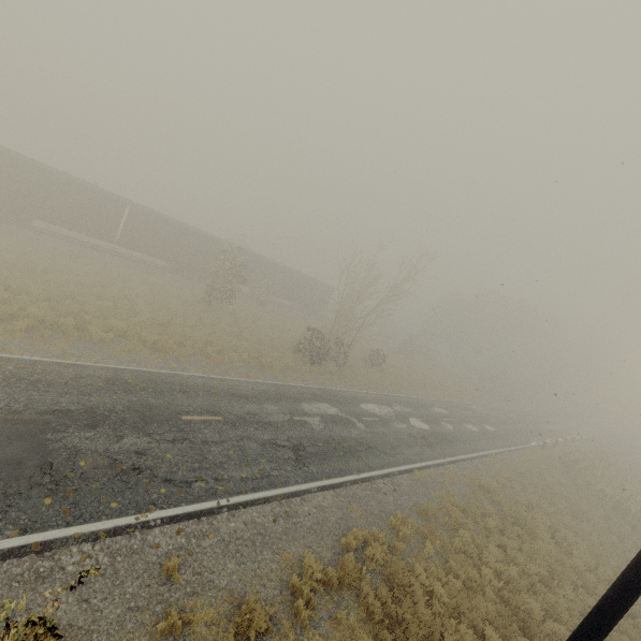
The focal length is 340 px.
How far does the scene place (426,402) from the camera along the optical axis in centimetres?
2927

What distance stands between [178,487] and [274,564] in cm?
298

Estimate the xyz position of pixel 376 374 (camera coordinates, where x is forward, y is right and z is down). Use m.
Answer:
(29.82, 4.87, 4.69)

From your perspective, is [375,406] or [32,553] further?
[375,406]

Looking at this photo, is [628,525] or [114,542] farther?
[628,525]

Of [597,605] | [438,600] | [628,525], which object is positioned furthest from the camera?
[628,525]

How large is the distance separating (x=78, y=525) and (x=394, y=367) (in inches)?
1312

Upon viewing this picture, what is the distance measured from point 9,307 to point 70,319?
2199 mm

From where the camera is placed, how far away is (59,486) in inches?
288

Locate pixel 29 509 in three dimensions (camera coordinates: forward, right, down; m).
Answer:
(6.62, -5.60, 3.65)

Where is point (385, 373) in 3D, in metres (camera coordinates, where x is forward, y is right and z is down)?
(33.01, 6.32, 5.09)

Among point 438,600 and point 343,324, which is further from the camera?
point 343,324

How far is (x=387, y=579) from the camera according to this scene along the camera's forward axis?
9090 mm

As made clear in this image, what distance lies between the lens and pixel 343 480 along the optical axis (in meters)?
12.3

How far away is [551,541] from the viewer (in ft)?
48.3

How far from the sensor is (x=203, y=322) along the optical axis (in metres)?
23.6

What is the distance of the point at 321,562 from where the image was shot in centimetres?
867

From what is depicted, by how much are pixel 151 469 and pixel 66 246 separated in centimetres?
2557

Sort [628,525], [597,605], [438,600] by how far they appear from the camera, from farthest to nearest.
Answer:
[628,525], [438,600], [597,605]

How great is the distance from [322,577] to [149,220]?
3029 cm
